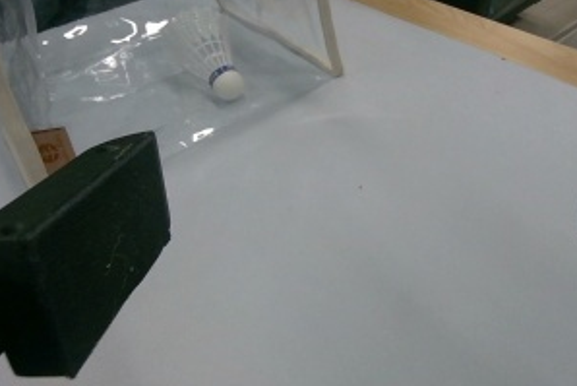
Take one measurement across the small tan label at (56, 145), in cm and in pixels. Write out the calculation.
Physical span ≈ 1.7 cm
Edges: (41, 152), (69, 140)
Span in pixels = √((69 - 41)² + (152 - 140)²) = 30 px
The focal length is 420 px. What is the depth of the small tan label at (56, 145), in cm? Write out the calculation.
Distance from the camera = focal length · physical span / span in pixels = 420 · 1.7 / 30 = 23.8 cm
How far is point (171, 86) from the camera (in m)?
0.38
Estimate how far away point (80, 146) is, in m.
0.32
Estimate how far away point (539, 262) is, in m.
0.23
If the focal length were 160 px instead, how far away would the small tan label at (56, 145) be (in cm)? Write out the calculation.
Distance from the camera = focal length · physical span / span in pixels = 160 · 1.7 / 30 = 9.1 cm
